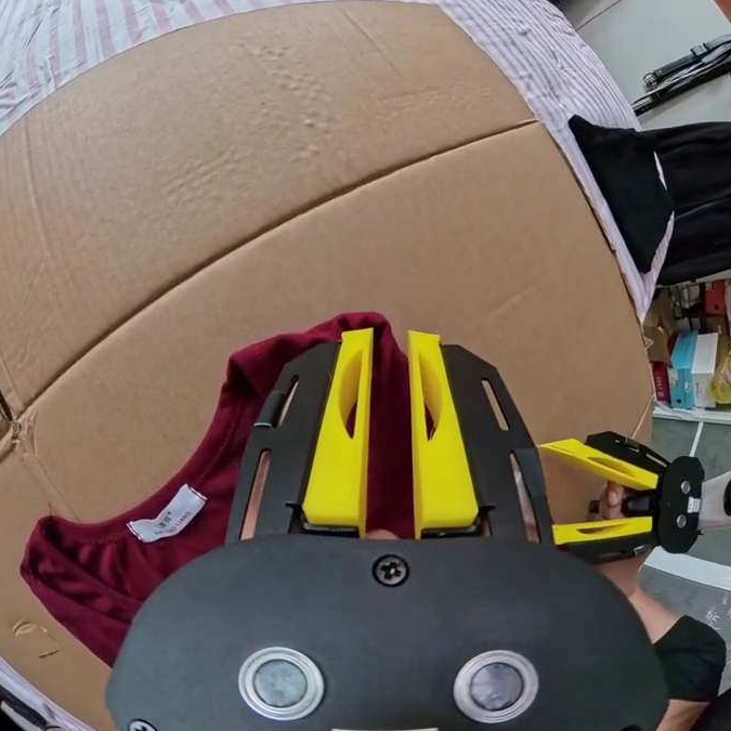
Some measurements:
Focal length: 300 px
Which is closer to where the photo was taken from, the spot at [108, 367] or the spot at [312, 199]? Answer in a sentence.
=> It looks like the spot at [108, 367] is nearer.
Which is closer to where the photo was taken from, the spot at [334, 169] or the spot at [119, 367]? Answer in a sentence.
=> It looks like the spot at [119, 367] is nearer.
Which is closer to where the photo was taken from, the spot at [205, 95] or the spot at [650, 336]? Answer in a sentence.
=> It looks like the spot at [205, 95] is nearer.
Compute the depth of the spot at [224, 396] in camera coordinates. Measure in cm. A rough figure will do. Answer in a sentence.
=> It's about 30 cm away.
